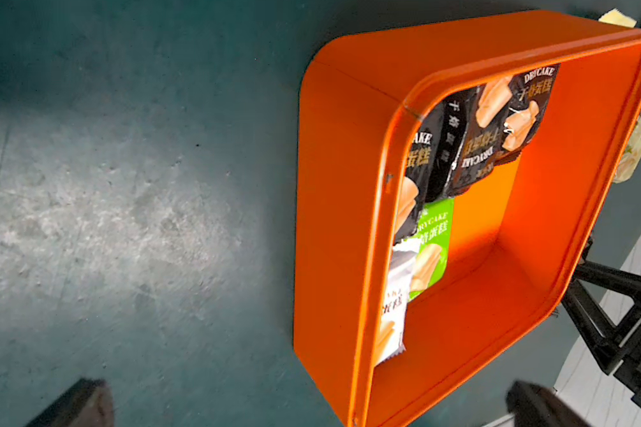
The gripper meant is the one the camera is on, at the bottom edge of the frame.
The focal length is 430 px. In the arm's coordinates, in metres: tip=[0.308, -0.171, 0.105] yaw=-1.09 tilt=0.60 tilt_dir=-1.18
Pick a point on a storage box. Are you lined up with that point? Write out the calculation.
Storage box: at (382, 76)
Spot straight below the gripper: (174, 205)
Gap right in the picture ≈ 0.064 m
Gap up in the picture ≈ 0.045 m
Picture right, in the arm's axes = (cos(yaw), sin(yaw)) = (cos(-1.09), sin(-1.09)) = (0.462, -0.887)
Picture up, in the arm's axes = (-sin(yaw), cos(yaw)) = (0.887, 0.462)
Move = gap right * picture right + gap up * picture up = 0.064 * (0.462, -0.887) + 0.045 * (0.887, 0.462) = (0.069, -0.036) m
New position = tip + move = (0.308, -0.171) + (0.069, -0.036) = (0.377, -0.207) m
Length of the move = sqrt(0.069^2 + (-0.036)^2) = 0.078 m
Lined up (within 0.02 m)? 0.078 >= 0.02, so no
